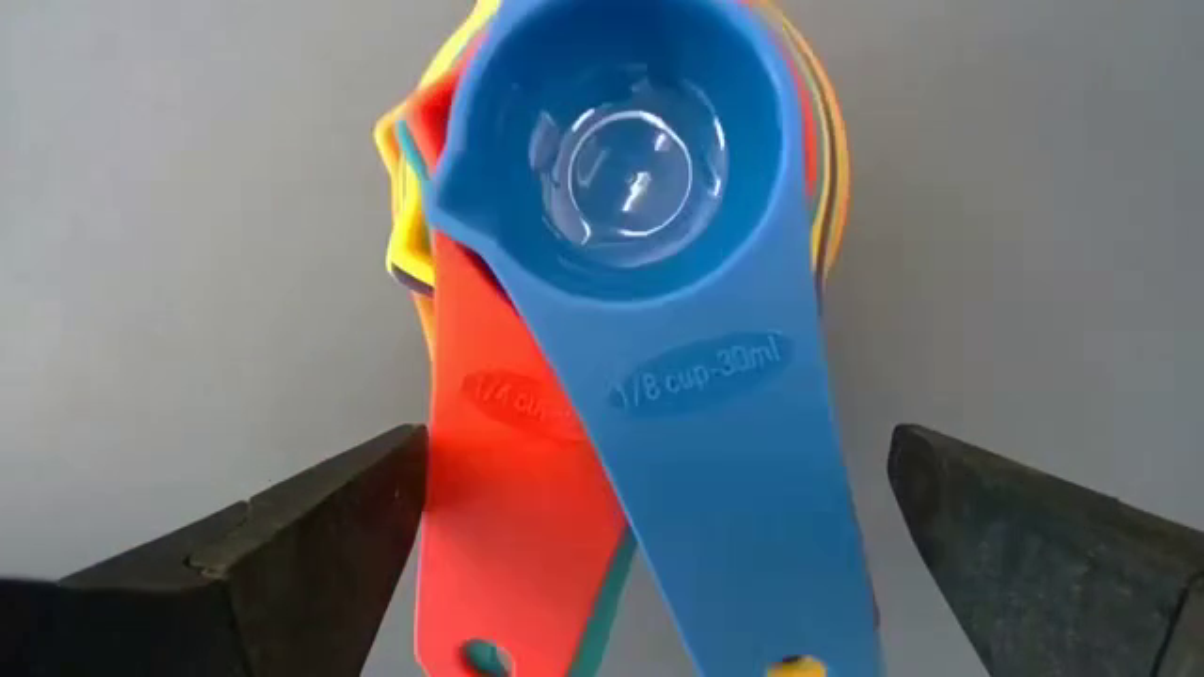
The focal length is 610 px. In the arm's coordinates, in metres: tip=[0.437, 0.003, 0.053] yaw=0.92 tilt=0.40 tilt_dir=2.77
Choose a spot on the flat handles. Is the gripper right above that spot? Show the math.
Flat handles: pixel (565, 433)
Going straight down, the gripper lands at: (663, 451)
Error right in the image ≈ -0.016 m
Error up in the image ≈ 0.004 m
Image right, in the arm's axes = (cos(yaw), sin(yaw)) = (cos(0.92), sin(0.92)) = (0.606, 0.796)
Image up, in the arm's axes = (-sin(yaw), cos(yaw)) = (-0.796, 0.606)
Move = error right × image right + error up × image up = -0.016 × (0.606, 0.796) + 0.004 × (-0.796, 0.606) = (-0.013, -0.010) m
Target = tip + move = (0.437, 0.003) + (-0.013, -0.010) = (0.424, -0.007) m
Length of the move = √((-0.013)² + (-0.010)²) = 0.016 m
Lined up (within 0.02 m)? 0.016 < 0.02, so yes
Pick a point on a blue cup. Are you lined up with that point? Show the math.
Blue cup: pixel (621, 141)
Going straight down, the gripper lands at: (663, 451)
Error right in the image ≈ -0.007 m
Error up in the image ≈ 0.052 m
Image right, in the arm's axes = (cos(yaw), sin(yaw)) = (cos(0.92), sin(0.92)) = (0.606, 0.796)
Image up, in the arm's axes = (-sin(yaw), cos(yaw)) = (-0.796, 0.606)
Move = error right × image right + error up × image up = -0.007 × (0.606, 0.796) + 0.052 × (-0.796, 0.606) = (-0.046, 0.026) m
Target = tip + move = (0.437, 0.003) + (-0.046, 0.026) = (0.391, 0.029) m
Length of the move = √((-0.046)² + 0.026²) = 0.053 m
Lined up (within 0.02 m)? 0.053 ≥ 0.02, so no
